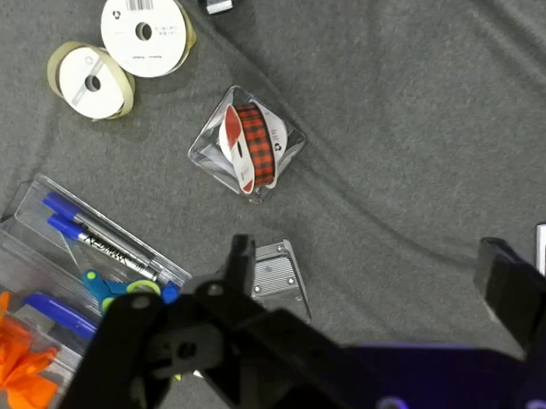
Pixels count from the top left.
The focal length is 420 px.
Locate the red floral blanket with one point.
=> Red floral blanket not found
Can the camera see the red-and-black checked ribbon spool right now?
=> Yes
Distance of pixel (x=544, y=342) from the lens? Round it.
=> About 9cm
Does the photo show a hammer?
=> No
